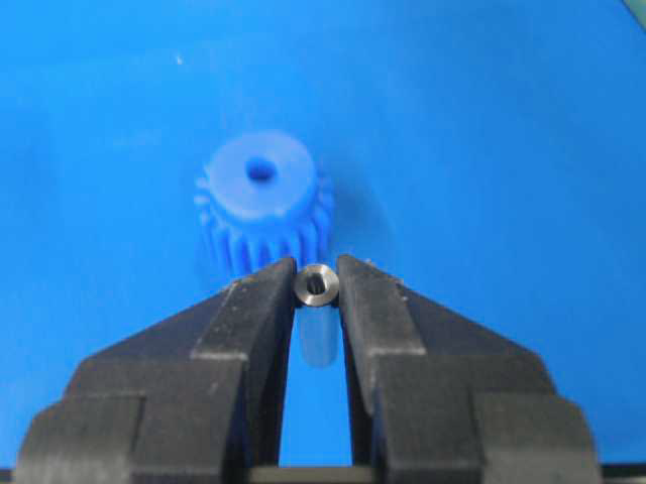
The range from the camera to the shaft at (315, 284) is 160 mm.
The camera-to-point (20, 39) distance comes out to 401 mm.
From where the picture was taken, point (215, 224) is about 297 mm away.
